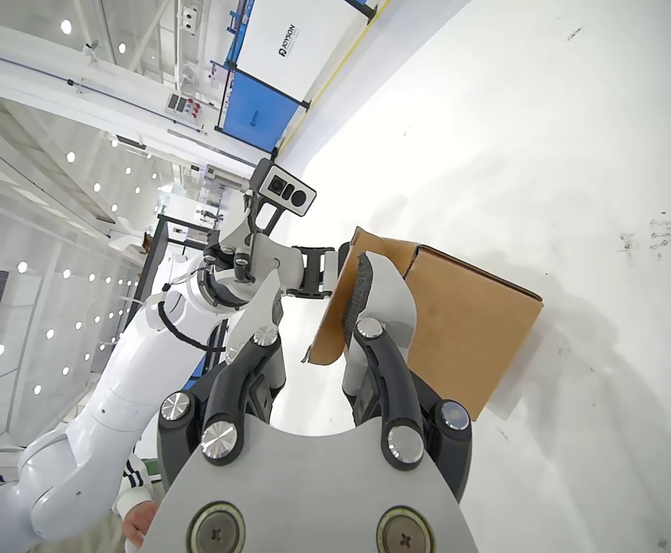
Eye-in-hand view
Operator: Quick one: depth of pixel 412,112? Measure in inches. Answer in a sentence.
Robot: The depth at pixel 412,112 is 12.2 inches.
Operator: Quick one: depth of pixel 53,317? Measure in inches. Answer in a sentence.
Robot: The depth at pixel 53,317 is 152.2 inches.
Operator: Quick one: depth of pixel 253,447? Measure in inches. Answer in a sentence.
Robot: The depth at pixel 253,447 is 2.3 inches.
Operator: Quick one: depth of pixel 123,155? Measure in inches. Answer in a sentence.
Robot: The depth at pixel 123,155 is 166.2 inches.
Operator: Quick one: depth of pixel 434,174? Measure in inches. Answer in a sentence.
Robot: The depth at pixel 434,174 is 10.0 inches.
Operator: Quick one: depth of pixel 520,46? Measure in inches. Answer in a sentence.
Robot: The depth at pixel 520,46 is 7.5 inches.
